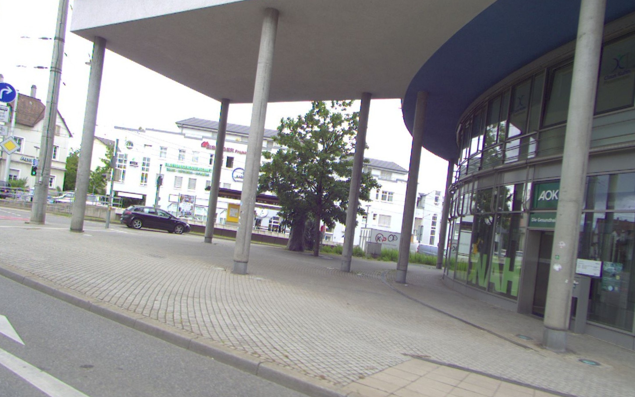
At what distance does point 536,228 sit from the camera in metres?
11.6

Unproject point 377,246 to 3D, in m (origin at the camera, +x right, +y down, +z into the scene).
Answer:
(4.33, 3.36, 31.24)

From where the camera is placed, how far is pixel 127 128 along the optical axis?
5321cm

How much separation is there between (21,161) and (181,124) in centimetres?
2073

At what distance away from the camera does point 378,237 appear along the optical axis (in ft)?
113

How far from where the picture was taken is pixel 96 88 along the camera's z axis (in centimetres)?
1548

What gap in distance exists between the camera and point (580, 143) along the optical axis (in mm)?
8070

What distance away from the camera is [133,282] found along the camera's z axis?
26.5ft

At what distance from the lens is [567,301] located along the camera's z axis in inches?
310

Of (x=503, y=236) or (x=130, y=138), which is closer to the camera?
(x=503, y=236)

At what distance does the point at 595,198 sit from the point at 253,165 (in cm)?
910

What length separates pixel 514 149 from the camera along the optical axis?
13.2 metres

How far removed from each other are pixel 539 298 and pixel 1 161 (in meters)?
60.8

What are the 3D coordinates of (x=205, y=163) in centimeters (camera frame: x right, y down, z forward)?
(-1397, -416, 5418)

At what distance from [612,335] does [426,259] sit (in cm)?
2313

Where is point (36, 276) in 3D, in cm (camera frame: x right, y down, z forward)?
(-473, 126, 717)

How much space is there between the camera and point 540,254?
11930mm

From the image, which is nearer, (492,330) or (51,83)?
(492,330)

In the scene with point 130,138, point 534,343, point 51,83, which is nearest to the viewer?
point 534,343

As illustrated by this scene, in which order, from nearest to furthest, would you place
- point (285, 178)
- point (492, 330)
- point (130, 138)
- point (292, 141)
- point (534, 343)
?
1. point (534, 343)
2. point (492, 330)
3. point (292, 141)
4. point (285, 178)
5. point (130, 138)

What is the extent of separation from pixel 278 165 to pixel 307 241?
6.89 metres

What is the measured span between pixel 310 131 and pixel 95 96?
12.4m

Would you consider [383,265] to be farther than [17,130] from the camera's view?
No
